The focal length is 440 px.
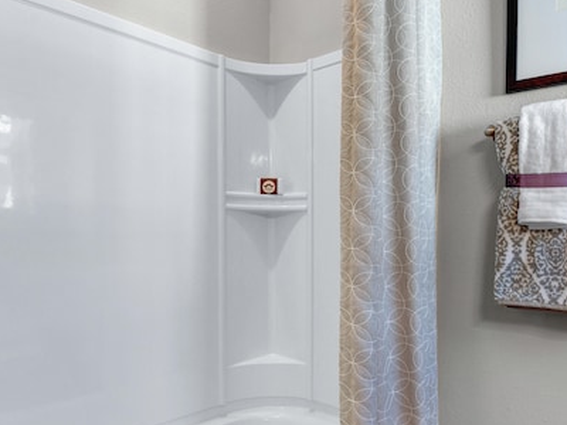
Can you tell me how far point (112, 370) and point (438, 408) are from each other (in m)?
1.10

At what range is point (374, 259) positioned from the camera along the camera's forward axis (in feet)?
3.69

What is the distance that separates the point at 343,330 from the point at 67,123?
1090 millimetres

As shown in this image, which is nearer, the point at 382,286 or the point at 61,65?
the point at 382,286

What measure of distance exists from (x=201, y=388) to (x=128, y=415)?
1.02 feet

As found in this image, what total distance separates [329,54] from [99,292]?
129 cm

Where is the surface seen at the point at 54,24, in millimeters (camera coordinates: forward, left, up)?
(1462, 721, 587)

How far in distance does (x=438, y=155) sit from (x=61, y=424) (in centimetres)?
147

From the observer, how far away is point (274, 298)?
2007mm

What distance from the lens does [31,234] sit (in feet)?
4.49

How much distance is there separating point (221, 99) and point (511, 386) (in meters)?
1.48

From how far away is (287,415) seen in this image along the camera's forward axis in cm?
183

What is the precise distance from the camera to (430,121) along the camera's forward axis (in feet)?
4.33

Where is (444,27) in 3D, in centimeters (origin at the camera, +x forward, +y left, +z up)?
(145, -51, 58)

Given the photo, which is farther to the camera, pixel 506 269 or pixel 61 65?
pixel 61 65

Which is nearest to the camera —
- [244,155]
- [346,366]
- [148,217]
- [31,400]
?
[346,366]

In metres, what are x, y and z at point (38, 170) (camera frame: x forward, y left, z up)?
(1.40, 0.76, 0.13)

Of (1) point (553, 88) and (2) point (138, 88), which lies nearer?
(1) point (553, 88)

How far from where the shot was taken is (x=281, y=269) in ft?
6.57

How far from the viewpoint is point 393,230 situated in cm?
119

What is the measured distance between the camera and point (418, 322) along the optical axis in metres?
1.19

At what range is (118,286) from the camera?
1543 millimetres

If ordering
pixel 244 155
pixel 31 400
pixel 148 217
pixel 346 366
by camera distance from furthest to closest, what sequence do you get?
1. pixel 244 155
2. pixel 148 217
3. pixel 31 400
4. pixel 346 366
